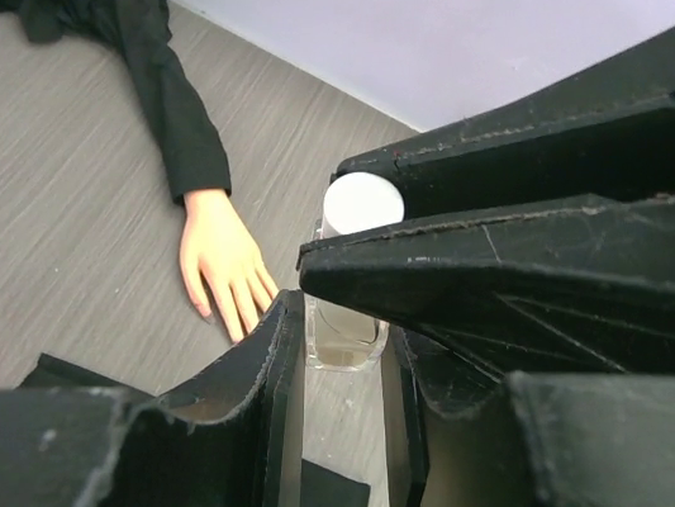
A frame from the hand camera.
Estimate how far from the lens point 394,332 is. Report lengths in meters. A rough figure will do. Approx. 0.11 meters.
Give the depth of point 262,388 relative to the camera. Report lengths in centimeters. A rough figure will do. Approx. 8 centimeters.
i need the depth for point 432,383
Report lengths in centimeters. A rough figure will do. Approx. 8 centimeters.
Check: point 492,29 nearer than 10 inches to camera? No.
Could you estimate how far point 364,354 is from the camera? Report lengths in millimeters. Approx. 132 millimeters.
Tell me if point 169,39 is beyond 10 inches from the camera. Yes.
